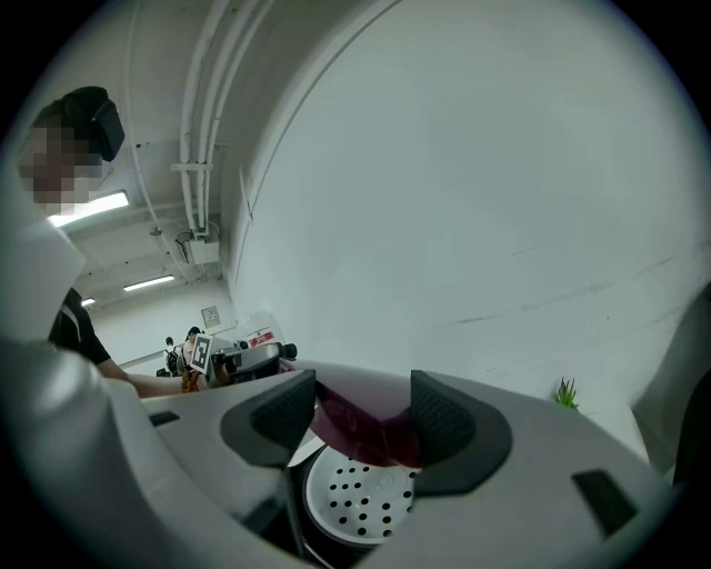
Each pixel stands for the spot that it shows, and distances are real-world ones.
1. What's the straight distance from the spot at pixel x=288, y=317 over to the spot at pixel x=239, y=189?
Estimated: 1641 mm.
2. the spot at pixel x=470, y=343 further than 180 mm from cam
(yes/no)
yes
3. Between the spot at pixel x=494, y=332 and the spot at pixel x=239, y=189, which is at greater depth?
My answer is the spot at pixel x=239, y=189.
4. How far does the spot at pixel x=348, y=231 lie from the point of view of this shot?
Approximately 542 mm.
